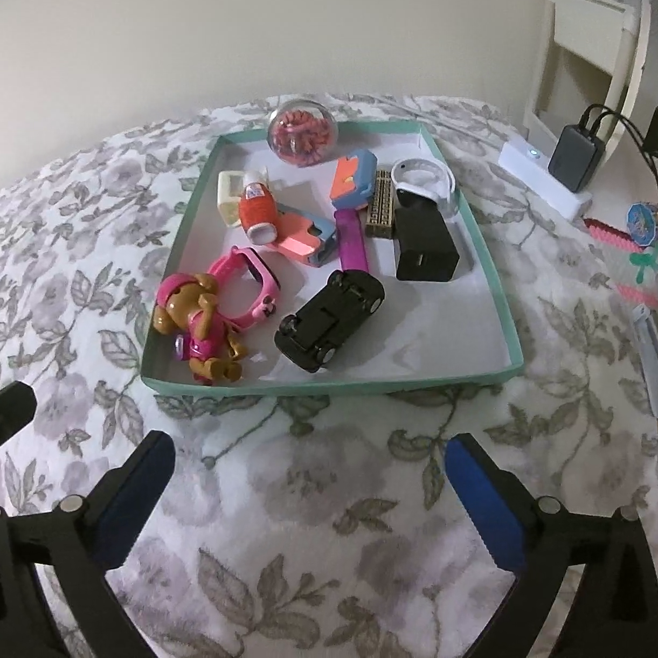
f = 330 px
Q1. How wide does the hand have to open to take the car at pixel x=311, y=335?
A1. 3.2 cm

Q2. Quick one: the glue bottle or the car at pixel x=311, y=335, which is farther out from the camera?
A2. the glue bottle

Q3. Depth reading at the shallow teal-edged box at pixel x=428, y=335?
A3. 21.0 cm

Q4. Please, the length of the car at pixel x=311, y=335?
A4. 7.3 cm

